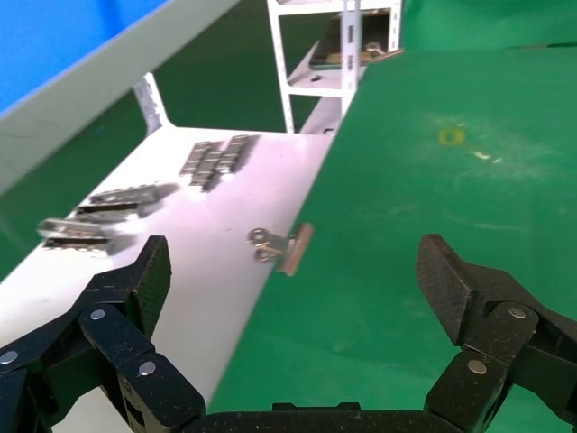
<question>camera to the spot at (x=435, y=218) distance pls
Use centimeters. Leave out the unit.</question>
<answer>49.7</answer>
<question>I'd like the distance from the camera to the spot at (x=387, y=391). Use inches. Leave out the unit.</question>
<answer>14.3</answer>
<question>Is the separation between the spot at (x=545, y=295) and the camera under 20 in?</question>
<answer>yes</answer>
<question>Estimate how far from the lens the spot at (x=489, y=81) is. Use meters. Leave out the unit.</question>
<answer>0.694</answer>
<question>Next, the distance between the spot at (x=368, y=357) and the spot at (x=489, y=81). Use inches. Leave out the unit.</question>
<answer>21.7</answer>
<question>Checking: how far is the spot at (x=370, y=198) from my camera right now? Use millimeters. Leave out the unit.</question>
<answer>536</answer>
